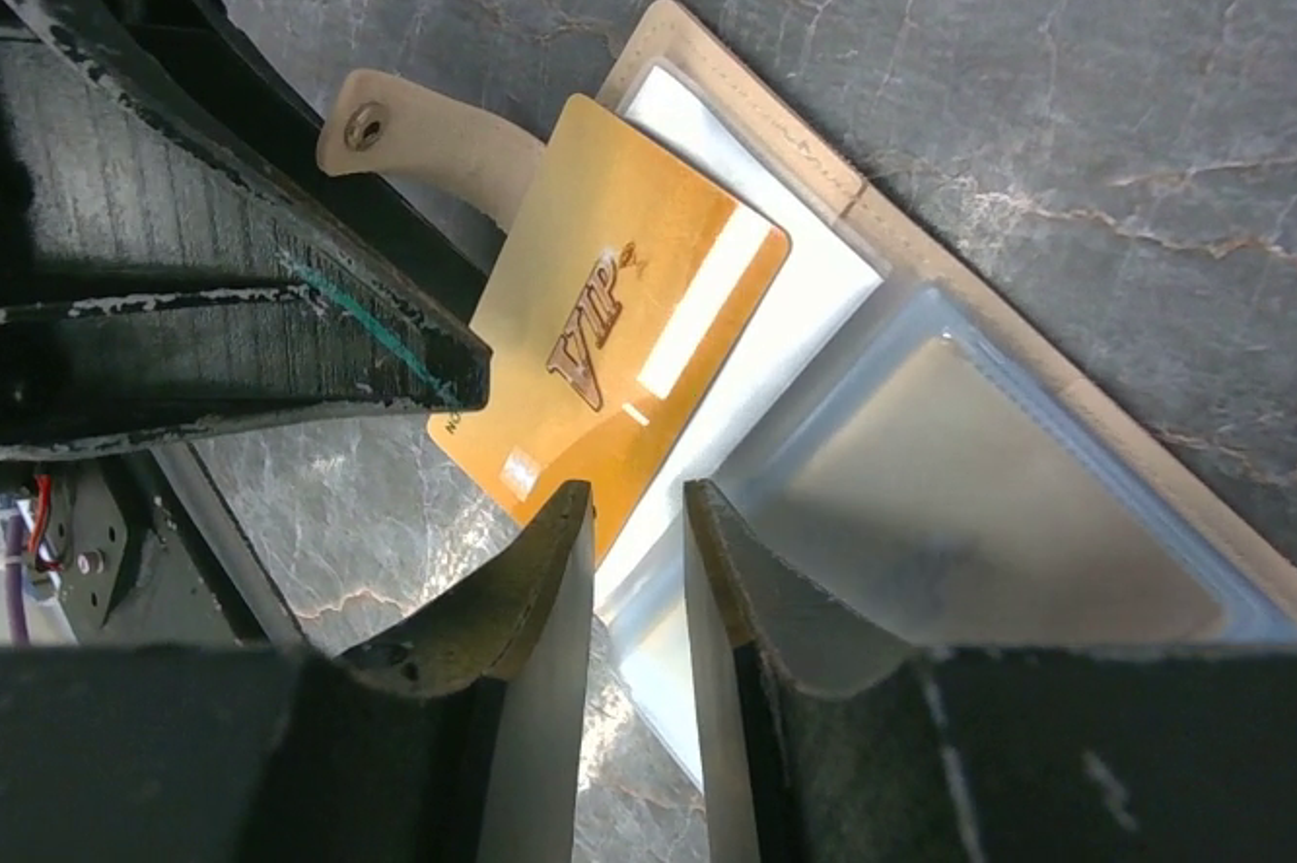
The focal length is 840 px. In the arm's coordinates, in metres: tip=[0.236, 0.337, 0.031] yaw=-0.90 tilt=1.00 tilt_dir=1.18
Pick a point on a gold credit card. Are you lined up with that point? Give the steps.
Gold credit card: pixel (640, 259)
Going straight down, the gripper lands at: (701, 481)
Offset right in the picture: about -0.007 m
Offset up in the picture: about 0.044 m
Picture right, in the arm's axes = (cos(yaw), sin(yaw)) = (cos(-0.90), sin(-0.90)) = (0.622, -0.783)
Picture up, in the arm's axes = (-sin(yaw), cos(yaw)) = (0.783, 0.622)
Move = offset right * picture right + offset up * picture up = -0.007 * (0.622, -0.783) + 0.044 * (0.783, 0.622) = (0.030, 0.033) m
Target = tip + move = (0.236, 0.337) + (0.030, 0.033) = (0.266, 0.370) m
Length of the move = sqrt(0.030^2 + 0.033^2) = 0.045 m
Lined up (within 0.02 m)? 0.045 >= 0.02, so no
